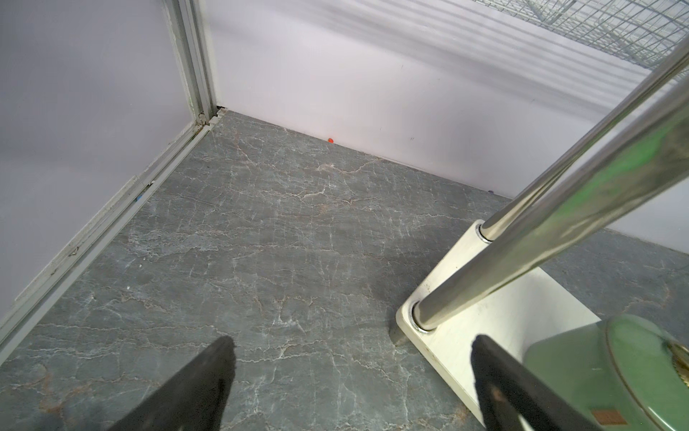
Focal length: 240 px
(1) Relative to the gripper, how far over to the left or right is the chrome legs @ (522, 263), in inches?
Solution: Right by 3.9 in
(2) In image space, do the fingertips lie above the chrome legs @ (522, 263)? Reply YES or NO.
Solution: NO
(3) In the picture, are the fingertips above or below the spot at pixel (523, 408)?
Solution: Above
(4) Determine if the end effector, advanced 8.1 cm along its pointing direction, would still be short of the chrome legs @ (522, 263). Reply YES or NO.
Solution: NO
